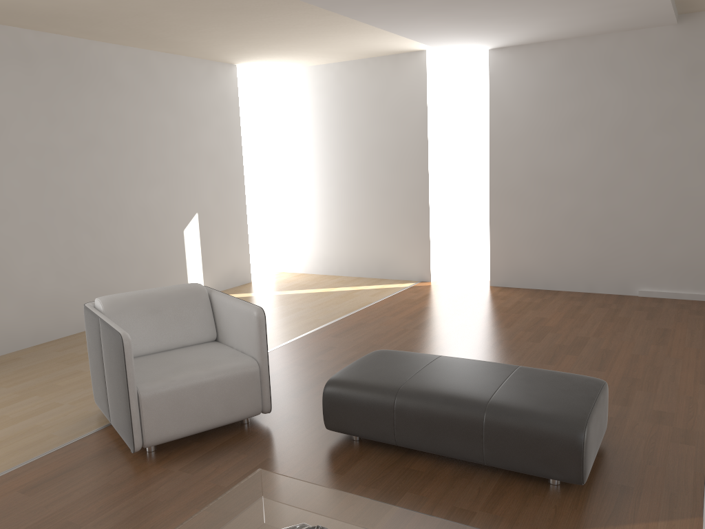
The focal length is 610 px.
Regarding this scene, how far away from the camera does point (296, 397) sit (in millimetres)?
3763

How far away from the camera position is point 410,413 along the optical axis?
9.35 feet

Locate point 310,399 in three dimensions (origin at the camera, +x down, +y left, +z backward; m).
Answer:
(0.82, 0.26, -3.72)

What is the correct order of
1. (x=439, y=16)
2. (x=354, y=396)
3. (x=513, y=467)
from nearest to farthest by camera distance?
(x=513, y=467), (x=354, y=396), (x=439, y=16)

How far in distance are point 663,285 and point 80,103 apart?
5.67 m

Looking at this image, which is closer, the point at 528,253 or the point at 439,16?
the point at 439,16

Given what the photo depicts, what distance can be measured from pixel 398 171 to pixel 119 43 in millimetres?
3198

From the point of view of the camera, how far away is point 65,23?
15.9 feet

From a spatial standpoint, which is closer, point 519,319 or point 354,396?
point 354,396

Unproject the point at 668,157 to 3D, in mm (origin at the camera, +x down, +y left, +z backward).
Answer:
(-996, -2944, -5682)

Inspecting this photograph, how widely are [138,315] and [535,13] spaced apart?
12.3 ft

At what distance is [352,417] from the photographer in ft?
9.91

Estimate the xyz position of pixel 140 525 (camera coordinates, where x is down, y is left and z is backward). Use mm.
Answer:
(1060, 861, -2476)

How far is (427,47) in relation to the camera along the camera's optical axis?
6.53 metres

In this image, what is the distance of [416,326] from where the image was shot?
5.24 metres

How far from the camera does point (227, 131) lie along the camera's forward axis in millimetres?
7067

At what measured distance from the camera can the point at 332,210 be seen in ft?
25.1

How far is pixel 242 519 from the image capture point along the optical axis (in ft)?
6.44

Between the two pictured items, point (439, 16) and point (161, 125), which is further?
point (161, 125)

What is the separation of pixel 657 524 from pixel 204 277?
540cm

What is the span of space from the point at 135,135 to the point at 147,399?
3.70 metres

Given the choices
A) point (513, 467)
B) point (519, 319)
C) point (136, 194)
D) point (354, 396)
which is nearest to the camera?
point (513, 467)

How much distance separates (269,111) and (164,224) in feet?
7.74
